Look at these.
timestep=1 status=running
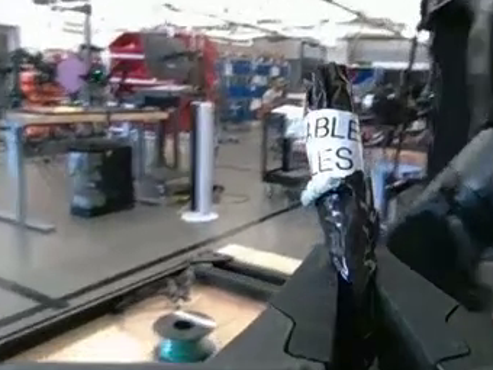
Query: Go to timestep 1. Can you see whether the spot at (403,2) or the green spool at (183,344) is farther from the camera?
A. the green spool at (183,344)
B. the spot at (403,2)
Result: B
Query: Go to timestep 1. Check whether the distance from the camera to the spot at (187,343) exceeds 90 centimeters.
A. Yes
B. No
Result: B
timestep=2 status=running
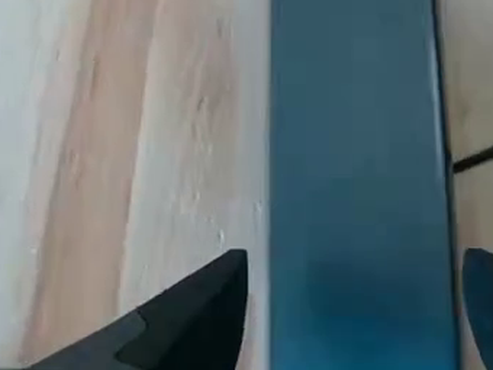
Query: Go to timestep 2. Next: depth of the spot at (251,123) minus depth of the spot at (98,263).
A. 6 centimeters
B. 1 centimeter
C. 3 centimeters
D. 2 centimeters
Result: C
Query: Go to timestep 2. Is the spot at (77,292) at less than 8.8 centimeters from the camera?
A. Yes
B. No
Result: B
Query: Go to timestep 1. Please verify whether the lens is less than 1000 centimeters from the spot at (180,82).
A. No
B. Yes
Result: B
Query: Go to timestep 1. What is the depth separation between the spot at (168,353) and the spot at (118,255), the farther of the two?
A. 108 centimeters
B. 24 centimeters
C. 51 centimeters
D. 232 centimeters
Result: D
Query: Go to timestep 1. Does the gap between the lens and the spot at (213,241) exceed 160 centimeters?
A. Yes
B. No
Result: A
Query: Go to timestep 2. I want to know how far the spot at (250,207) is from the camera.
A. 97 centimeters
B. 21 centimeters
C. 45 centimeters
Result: B
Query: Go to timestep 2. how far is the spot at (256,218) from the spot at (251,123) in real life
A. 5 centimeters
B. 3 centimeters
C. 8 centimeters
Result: A
